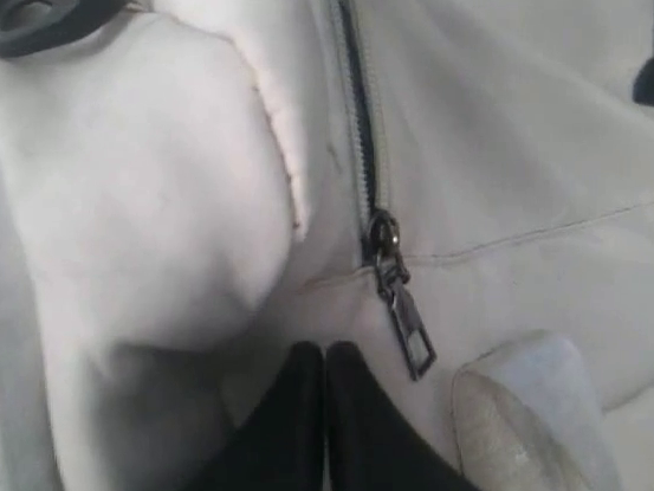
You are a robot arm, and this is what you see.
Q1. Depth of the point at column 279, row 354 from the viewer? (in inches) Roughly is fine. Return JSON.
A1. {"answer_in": 6}

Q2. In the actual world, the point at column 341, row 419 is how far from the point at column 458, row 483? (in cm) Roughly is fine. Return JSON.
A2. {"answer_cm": 2}

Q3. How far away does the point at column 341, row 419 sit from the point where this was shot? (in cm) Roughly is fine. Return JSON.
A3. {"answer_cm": 9}

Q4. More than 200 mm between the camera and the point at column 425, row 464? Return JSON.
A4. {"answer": false}

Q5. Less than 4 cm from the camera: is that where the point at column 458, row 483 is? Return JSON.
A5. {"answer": false}

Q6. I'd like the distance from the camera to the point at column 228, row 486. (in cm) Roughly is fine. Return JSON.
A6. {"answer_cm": 7}

